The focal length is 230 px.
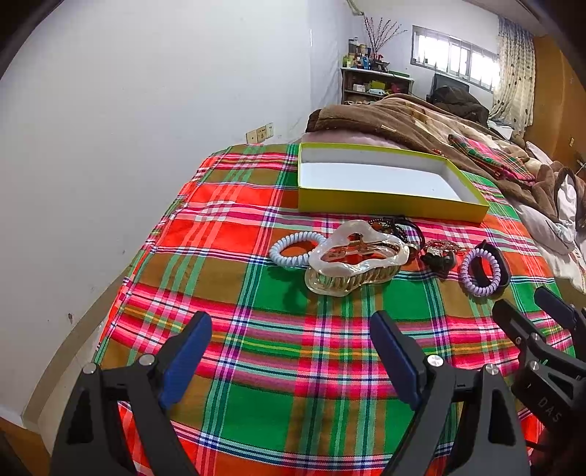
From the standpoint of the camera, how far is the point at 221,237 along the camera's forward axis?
0.231 m

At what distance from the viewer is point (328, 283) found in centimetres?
17.4

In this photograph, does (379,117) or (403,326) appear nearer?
(403,326)

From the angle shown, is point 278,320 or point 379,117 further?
point 379,117

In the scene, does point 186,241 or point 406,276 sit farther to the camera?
point 186,241

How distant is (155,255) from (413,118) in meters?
0.911

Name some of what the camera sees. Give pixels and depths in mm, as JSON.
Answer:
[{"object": "plaid cloth", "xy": [278, 352], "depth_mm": 152}]

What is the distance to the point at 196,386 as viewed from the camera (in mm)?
129

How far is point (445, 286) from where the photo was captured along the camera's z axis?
0.583 feet

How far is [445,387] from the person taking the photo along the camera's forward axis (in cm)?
5.1

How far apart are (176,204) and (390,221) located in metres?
0.281

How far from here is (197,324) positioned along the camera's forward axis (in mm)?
95

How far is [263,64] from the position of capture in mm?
930

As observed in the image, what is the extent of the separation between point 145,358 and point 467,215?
0.357 metres

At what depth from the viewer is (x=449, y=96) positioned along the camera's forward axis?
1.353 metres

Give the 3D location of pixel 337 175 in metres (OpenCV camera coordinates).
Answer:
(0.072, -0.116, 0.320)

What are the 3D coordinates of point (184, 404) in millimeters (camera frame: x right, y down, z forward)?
(-74, 107, 119)

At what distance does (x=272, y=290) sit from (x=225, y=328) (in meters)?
0.051
